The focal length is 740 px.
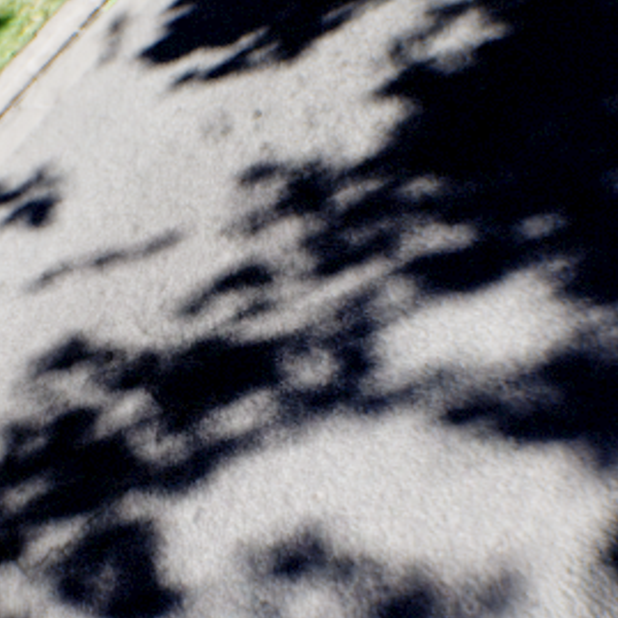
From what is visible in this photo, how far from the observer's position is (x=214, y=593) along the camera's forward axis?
90.0 inches

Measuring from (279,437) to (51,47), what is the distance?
129 inches

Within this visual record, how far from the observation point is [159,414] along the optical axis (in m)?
2.77

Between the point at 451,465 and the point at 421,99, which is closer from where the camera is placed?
the point at 451,465

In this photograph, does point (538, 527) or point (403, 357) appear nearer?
point (538, 527)

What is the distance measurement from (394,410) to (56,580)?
1.35m

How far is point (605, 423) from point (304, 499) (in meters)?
0.93

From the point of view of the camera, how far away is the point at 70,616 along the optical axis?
238cm

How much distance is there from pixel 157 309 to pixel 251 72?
56.7 inches

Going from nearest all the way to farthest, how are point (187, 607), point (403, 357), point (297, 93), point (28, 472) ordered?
point (187, 607) → point (403, 357) → point (28, 472) → point (297, 93)

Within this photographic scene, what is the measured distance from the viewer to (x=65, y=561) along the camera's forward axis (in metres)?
2.52

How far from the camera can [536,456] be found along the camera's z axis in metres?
2.26

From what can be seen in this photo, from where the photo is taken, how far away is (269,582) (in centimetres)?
226

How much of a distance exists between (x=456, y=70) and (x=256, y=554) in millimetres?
2211

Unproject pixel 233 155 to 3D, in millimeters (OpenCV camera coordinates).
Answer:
(-374, -709, 3524)

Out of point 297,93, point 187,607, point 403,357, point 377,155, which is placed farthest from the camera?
point 297,93

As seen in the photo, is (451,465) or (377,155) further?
(377,155)

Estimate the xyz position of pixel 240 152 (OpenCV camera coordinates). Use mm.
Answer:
(-341, -716, 3515)

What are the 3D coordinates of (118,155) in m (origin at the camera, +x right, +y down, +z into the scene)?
(-1.01, -0.79, 3.84)

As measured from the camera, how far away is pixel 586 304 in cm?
251

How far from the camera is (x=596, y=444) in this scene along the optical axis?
2233 mm

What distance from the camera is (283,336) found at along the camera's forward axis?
2808mm

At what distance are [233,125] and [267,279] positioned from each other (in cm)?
102
